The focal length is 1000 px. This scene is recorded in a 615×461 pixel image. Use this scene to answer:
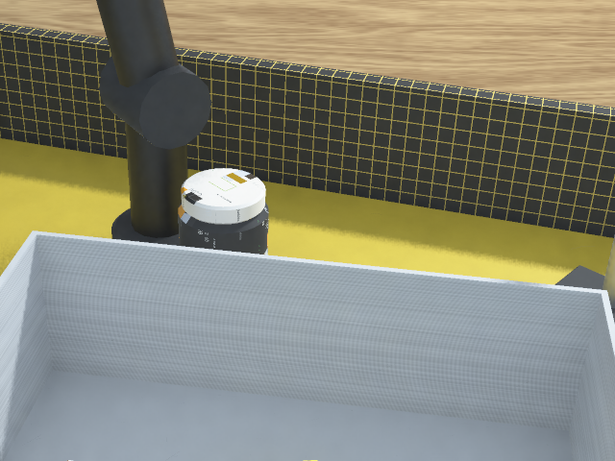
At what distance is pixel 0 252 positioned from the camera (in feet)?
2.83

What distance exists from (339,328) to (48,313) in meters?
0.21

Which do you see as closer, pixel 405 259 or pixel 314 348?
pixel 314 348

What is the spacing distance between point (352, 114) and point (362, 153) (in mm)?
41

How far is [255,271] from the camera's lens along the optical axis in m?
0.66

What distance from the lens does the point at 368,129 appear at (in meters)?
0.94

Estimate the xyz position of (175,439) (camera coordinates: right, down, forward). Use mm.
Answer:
(-89, 141, 672)

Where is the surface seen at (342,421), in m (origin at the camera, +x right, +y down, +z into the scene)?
(0.024, 0.133, 0.694)

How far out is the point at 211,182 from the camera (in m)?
0.75

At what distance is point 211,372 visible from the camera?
70.9 cm

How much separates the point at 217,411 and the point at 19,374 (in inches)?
5.38

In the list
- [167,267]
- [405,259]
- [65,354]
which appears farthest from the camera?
[405,259]

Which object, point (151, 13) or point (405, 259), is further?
point (405, 259)

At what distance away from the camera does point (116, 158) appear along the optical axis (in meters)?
1.02

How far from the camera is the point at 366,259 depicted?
0.88m

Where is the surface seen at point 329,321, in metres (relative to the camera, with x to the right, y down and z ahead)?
(0.015, 0.061, 0.673)

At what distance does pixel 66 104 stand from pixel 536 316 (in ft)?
1.87

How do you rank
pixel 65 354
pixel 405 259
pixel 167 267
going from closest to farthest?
pixel 167 267, pixel 65 354, pixel 405 259

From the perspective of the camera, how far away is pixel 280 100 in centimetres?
95.1

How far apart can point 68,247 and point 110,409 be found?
0.390ft

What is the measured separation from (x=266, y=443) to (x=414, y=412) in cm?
10.9

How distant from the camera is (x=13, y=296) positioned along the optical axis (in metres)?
0.64
